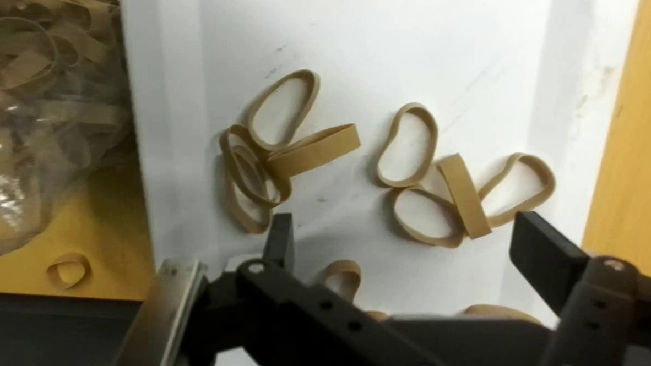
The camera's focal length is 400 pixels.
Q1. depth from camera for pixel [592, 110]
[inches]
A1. Looks like 8.8 in.

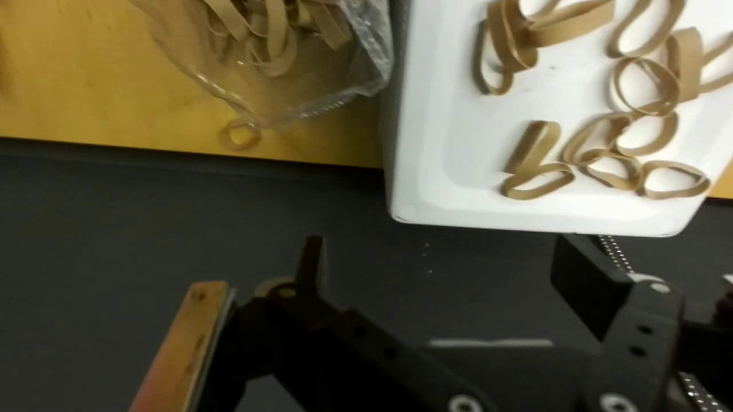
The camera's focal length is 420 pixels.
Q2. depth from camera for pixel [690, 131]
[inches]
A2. Looks like 12.9 in.

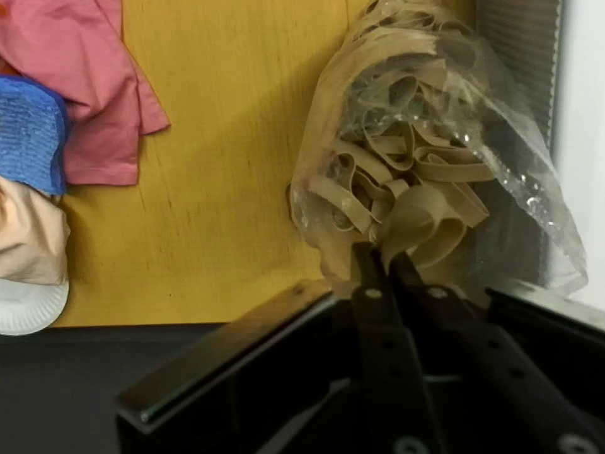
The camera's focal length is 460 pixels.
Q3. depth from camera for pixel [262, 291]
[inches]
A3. Looks like 21.2 in.

